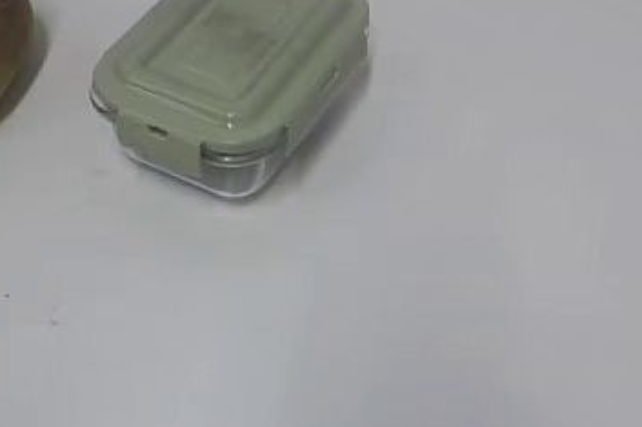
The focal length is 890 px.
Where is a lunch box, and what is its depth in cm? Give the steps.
Location: (231, 66)
Edge pixels: (158, 1), (311, 133)
Span in the image = √((311 - 158)² + (133 - 1)²) = 202 px
Real span ≈ 10.6 cm
Depth = focal length · real span / span in the image = 890 · 10.6 / 202 = 46.7 cm
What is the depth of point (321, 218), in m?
0.45
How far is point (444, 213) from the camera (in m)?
0.46
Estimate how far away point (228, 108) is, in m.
0.41
